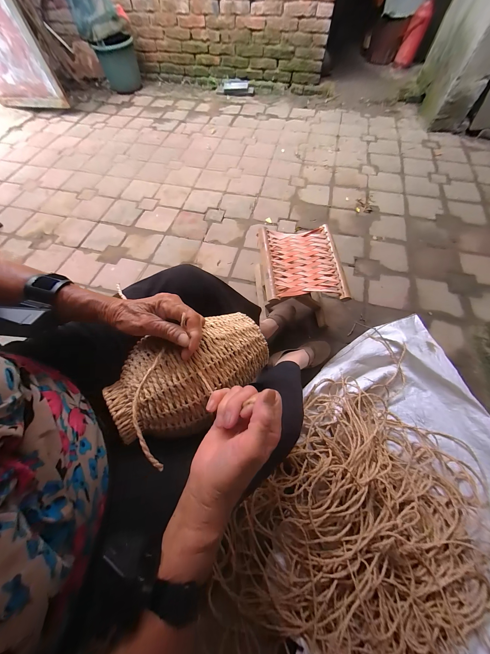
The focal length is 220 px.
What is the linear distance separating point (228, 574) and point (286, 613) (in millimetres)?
148

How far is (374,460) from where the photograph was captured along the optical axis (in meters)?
0.598

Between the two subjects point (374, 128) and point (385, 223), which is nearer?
point (385, 223)

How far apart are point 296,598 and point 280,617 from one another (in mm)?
48

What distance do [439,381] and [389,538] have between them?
508 mm

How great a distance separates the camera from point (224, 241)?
1.118 meters

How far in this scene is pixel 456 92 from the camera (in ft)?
4.794

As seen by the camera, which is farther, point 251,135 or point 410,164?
point 251,135

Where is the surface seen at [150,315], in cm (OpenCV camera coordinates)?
(-11.4, -1.4, 26.1)

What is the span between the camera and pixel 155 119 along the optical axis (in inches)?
70.19

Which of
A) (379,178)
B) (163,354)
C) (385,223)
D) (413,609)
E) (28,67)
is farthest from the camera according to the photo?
(28,67)

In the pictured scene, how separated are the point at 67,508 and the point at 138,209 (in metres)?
1.434

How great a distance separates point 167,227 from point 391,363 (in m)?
1.242

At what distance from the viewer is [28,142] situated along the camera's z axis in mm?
1686

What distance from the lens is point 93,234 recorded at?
116.7 cm

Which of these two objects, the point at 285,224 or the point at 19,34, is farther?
the point at 19,34

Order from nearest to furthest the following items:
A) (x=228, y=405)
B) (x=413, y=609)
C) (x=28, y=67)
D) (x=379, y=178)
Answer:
(x=228, y=405)
(x=413, y=609)
(x=379, y=178)
(x=28, y=67)

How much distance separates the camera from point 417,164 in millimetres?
1447

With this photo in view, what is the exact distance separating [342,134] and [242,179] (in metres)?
0.947

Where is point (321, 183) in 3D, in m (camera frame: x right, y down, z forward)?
(0.476, -0.897, 1.356)

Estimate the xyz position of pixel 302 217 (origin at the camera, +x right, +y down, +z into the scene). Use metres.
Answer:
(0.315, -0.603, 1.191)

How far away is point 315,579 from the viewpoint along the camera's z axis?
0.496 meters

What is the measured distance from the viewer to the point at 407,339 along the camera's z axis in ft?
2.621
